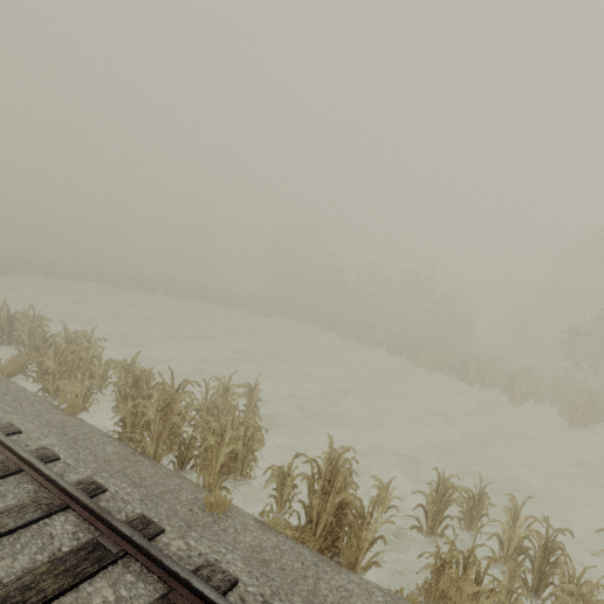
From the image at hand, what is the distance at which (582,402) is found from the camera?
1573cm

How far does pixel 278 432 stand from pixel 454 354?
49.9ft

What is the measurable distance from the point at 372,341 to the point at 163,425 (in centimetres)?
2110

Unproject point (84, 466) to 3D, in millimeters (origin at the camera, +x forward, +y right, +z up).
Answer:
(5660, -3451, -2634)

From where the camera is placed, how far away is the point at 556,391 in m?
18.8

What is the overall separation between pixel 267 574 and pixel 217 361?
577 inches

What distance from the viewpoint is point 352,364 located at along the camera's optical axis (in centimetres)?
2331

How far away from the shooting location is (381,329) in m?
28.0

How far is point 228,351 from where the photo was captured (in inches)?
824

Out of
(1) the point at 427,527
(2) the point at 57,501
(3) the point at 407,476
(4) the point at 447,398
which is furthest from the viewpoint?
(4) the point at 447,398

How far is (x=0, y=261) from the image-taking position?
31.9 metres

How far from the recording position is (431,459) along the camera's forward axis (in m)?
10.9

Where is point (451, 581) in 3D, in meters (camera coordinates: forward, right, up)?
(4.67, 1.94, -3.65)

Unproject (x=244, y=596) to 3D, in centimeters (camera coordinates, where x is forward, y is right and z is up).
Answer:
(383, -63, -322)

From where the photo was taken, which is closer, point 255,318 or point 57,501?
point 57,501

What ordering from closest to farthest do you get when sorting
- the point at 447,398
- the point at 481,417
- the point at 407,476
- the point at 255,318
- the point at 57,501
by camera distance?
the point at 57,501 < the point at 407,476 < the point at 481,417 < the point at 447,398 < the point at 255,318

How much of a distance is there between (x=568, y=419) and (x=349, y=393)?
9110 mm

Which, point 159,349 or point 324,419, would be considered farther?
point 159,349

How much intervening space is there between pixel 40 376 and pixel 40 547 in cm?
794

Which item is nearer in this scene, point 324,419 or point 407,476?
point 407,476

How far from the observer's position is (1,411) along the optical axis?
6.96m
